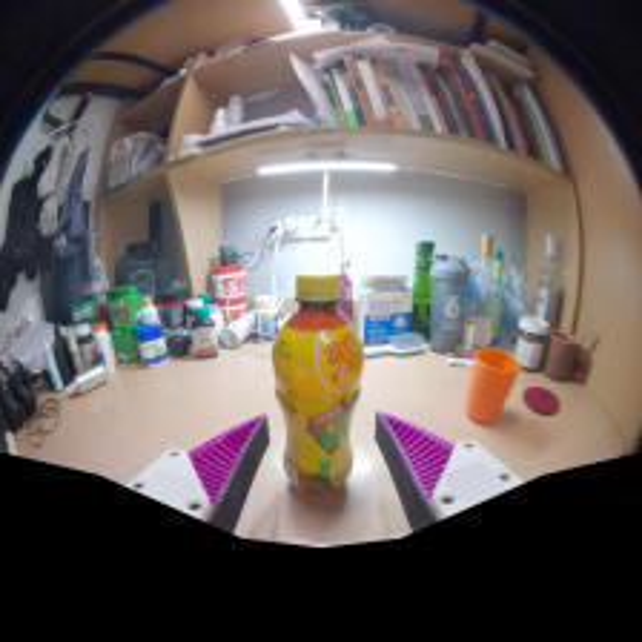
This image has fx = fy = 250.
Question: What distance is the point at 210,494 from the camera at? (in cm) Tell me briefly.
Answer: The point at 210,494 lies at roughly 6.8 cm from the camera.

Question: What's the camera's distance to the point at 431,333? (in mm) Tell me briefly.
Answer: The point at 431,333 sits 548 mm from the camera.

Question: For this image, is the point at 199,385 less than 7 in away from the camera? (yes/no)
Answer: No.

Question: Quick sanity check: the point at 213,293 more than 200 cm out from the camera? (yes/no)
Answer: No.

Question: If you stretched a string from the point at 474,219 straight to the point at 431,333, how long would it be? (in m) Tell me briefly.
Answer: Straight-line distance, the point at 474,219 to the point at 431,333: 0.472 m.

